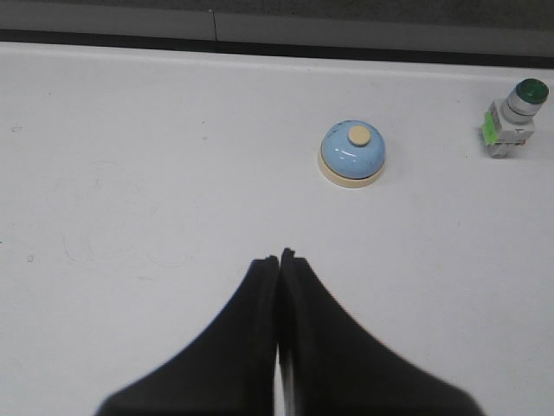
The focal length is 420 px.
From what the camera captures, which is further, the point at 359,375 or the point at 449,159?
the point at 449,159

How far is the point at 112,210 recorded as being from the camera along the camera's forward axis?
37.8 centimetres

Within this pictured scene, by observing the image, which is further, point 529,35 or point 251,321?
point 529,35

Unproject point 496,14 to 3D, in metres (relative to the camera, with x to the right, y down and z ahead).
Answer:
(0.211, -0.168, 0.412)

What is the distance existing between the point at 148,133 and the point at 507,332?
36.2 cm

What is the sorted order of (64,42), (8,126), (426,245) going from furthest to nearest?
1. (64,42)
2. (8,126)
3. (426,245)

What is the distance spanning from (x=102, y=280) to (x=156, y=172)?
10.7 centimetres

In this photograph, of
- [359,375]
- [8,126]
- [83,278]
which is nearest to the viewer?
[359,375]

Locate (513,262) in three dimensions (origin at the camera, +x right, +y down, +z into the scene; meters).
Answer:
(0.203, 0.063, 0.368)

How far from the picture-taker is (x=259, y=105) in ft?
1.456

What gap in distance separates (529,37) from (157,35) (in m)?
0.393

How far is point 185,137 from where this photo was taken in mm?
420

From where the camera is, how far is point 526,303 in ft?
1.151

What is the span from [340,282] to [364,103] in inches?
7.81

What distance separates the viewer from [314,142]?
425 millimetres

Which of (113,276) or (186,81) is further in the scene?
(186,81)

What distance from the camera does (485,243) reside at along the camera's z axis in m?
0.377

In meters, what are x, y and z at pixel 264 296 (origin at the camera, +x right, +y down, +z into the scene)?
(-0.003, 0.025, 0.098)

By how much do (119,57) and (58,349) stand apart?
0.302m

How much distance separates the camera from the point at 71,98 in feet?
1.434

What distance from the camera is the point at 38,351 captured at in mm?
320

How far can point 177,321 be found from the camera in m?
0.334

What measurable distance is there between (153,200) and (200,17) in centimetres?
19.9
